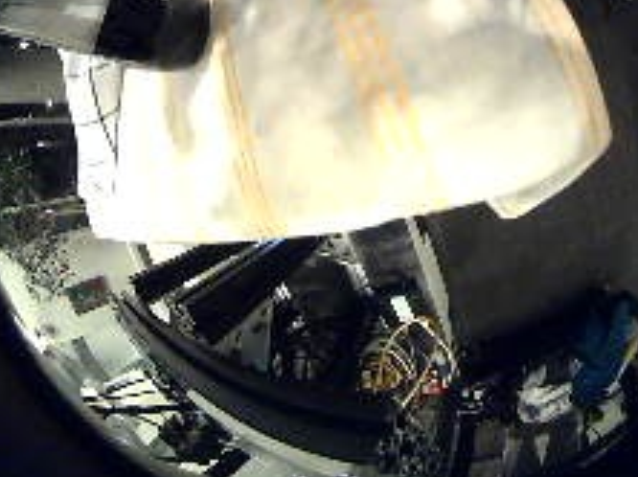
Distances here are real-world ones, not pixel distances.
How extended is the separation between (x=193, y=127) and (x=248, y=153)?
47 mm

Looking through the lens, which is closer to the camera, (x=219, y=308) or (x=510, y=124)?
(x=510, y=124)

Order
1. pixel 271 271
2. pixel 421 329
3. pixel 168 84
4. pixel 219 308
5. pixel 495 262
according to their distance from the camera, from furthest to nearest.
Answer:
pixel 495 262, pixel 421 329, pixel 271 271, pixel 219 308, pixel 168 84

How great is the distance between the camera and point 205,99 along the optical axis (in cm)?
9.4

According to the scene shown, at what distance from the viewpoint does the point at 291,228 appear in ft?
0.335

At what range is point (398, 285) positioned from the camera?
18.29 inches

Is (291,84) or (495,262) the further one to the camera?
(495,262)

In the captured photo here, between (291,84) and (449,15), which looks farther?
(291,84)

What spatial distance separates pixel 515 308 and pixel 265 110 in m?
1.016

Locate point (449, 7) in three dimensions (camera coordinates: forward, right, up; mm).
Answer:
(32, 40, 68)

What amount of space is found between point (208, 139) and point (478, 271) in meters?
0.833

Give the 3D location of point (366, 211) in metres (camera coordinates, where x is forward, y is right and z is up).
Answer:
(0.081, 0.017, 0.010)

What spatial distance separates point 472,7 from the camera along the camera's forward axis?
29 millimetres

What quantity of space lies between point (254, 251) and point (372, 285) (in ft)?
0.969

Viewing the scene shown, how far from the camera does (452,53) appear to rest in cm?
4.0

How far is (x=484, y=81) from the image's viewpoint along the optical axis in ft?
0.134

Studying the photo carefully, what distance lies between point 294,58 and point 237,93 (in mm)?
34

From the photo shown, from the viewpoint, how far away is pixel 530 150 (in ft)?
0.149

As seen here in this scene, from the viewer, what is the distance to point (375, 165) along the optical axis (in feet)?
0.228

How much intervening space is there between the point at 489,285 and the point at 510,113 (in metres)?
0.849

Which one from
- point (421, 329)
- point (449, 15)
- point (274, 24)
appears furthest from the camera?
point (421, 329)

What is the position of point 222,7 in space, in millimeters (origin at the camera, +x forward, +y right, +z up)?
(67, -62, 111)

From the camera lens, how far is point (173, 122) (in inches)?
4.54
